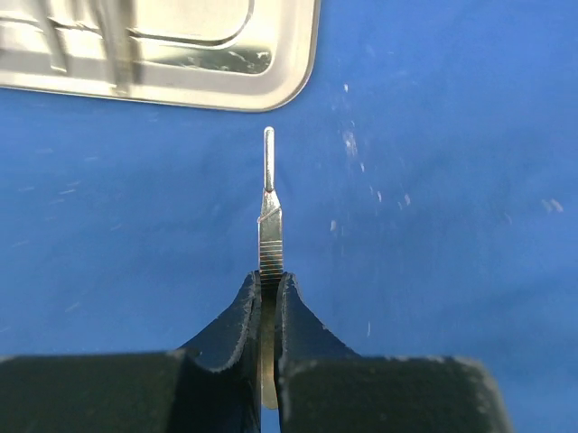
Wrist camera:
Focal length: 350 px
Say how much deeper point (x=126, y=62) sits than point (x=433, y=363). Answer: Along the optical axis, point (x=126, y=62) is offset behind point (x=433, y=363) by 166 millimeters.
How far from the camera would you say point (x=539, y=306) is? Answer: The camera is separated from point (x=539, y=306) by 245 millimeters.
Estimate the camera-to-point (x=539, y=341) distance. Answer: Relative to the camera, point (x=539, y=341) sits at a depth of 249 millimeters.
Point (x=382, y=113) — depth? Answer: From the lens, point (x=382, y=113) is about 218 millimeters away.
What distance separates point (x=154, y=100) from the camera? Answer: In camera coordinates, point (x=154, y=100) has a depth of 204 millimeters.
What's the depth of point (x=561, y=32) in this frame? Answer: Measured from the camera, point (x=561, y=32) is 219 millimeters away.
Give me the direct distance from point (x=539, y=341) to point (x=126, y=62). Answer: Measured point to point, point (x=539, y=341) and point (x=126, y=62) are 328 millimeters apart.
